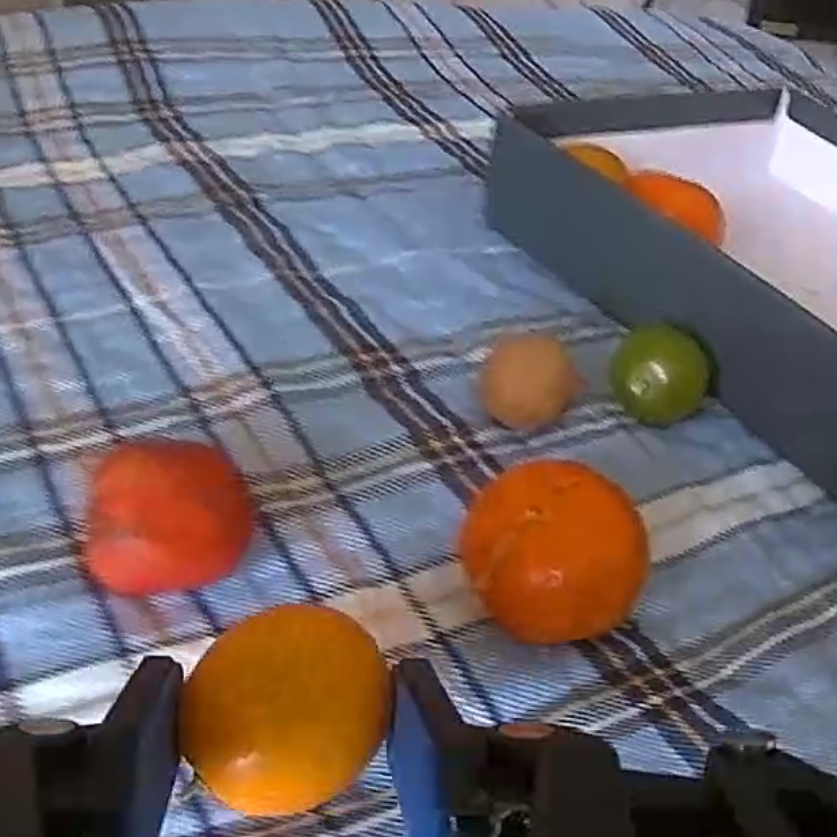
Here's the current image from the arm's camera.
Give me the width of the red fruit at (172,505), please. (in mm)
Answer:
33 millimeters
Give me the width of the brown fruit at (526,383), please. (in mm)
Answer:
25 millimeters
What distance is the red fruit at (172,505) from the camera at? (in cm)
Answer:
19.5 centimeters
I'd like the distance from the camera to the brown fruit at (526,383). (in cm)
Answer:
24.8 centimeters
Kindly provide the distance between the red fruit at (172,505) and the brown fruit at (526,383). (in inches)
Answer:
4.0 inches
